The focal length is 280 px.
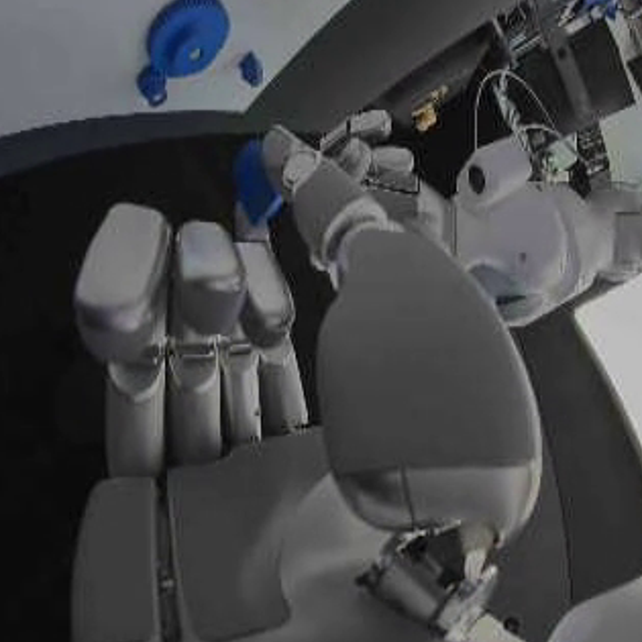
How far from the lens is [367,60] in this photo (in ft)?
1.180

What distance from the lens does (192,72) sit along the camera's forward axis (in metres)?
0.149

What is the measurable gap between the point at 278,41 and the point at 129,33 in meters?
0.152

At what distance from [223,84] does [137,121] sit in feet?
0.296

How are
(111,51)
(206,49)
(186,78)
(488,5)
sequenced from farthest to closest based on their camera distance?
(488,5)
(186,78)
(206,49)
(111,51)

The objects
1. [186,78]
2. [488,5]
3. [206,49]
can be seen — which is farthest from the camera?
[488,5]

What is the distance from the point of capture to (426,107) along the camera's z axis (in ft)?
5.296

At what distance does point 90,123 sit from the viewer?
0.474 feet

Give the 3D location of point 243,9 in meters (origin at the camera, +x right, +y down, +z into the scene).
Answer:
(-0.057, -0.185, 0.144)

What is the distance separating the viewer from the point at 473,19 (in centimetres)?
36.0

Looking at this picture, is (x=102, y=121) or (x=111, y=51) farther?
(x=102, y=121)

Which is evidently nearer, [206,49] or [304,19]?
[206,49]

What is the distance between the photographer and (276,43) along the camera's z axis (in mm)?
208

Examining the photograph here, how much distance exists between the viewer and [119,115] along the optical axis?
0.530 ft

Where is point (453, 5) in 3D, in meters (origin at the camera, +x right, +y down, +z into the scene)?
(0.220, -0.387, 0.284)

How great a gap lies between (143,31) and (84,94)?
0.056 metres

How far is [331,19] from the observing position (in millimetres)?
216

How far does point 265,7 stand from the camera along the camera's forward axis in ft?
0.506

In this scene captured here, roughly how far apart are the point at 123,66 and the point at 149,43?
25mm

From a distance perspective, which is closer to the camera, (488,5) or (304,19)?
(304,19)

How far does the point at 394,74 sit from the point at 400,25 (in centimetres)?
21.6

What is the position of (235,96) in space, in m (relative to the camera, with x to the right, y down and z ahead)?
(-0.095, -0.198, 0.252)

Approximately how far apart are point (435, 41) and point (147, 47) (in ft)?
1.781
